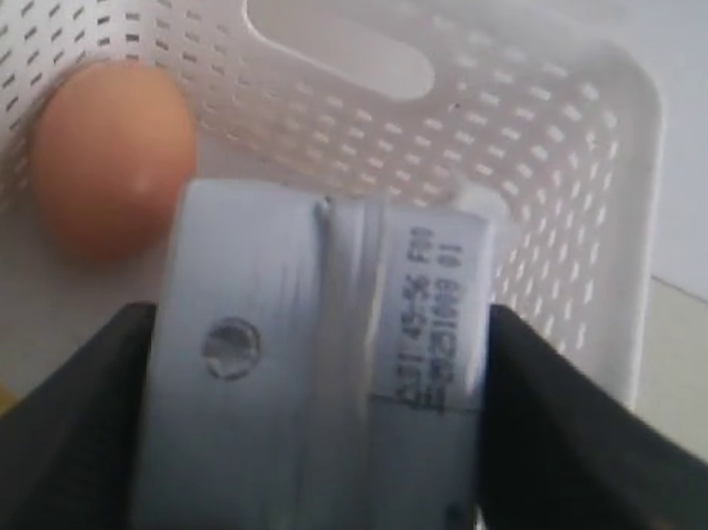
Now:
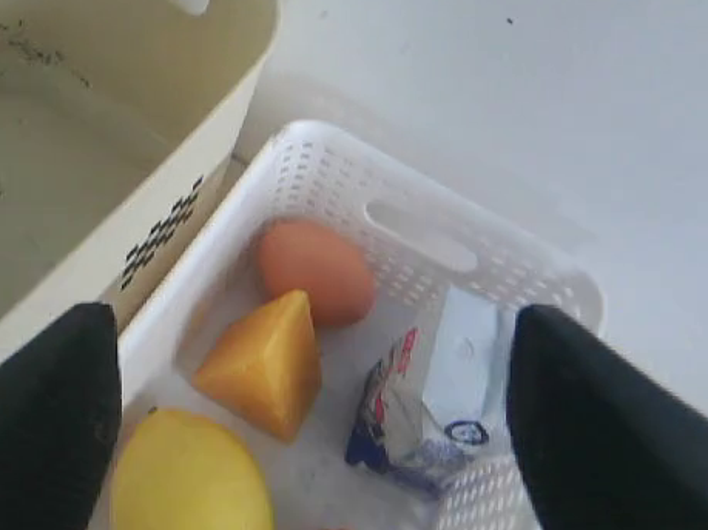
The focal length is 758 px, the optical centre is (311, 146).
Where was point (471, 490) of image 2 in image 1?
hidden
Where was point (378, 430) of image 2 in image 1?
hidden
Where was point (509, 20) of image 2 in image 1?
out of view
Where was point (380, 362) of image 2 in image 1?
hidden
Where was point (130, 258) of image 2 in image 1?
out of view
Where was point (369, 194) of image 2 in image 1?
out of view
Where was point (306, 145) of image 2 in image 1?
out of view
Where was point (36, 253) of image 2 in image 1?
out of view
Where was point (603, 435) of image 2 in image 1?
on the gripper
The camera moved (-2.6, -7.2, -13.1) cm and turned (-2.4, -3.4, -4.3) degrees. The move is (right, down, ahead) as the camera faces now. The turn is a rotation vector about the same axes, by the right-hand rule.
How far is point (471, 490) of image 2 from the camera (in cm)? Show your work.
Same point in image 1: hidden, so can't triangulate
Estimated depth ≈ 29.9 cm
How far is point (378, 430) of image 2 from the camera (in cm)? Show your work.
Same point in image 1: hidden, so can't triangulate
Estimated depth ≈ 29.1 cm
